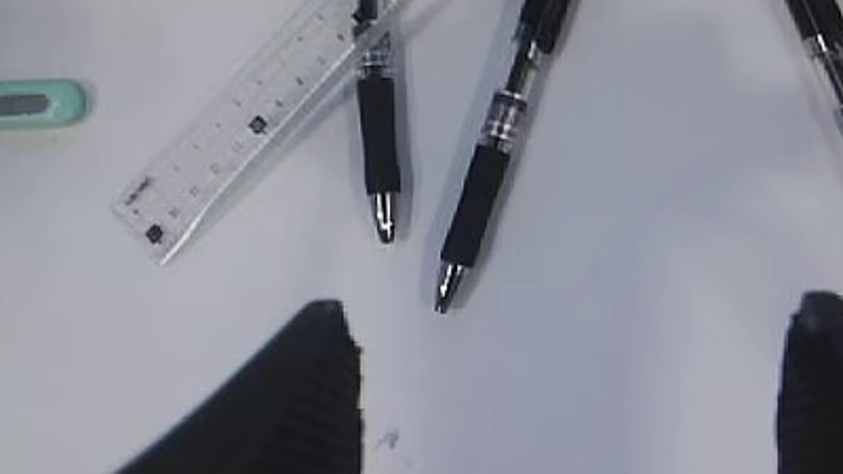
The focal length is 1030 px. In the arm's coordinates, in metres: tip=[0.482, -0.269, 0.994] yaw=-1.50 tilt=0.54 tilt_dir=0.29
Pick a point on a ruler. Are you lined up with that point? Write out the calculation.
Ruler: at (279, 91)
Going straight down, the gripper lands at: (631, 253)
Gap right in the image ≈ -0.117 m
Gap up in the image ≈ 0.053 m
Image right, in the arm's axes = (cos(yaw), sin(yaw)) = (cos(-1.50), sin(-1.50)) = (0.071, -0.997)
Image up, in the arm's axes = (-sin(yaw), cos(yaw)) = (0.997, 0.071)
Move = gap right * image right + gap up * image up = -0.117 * (0.071, -0.997) + 0.053 * (0.997, 0.071) = (0.045, 0.120) m
Target = tip + move = (0.482, -0.269) + (0.045, 0.120) = (0.527, -0.149) m
Distance to move = sqrt(0.045^2 + 0.120^2) = 0.128 m
Lined up (within 0.02 m)? 0.128 >= 0.02, so no
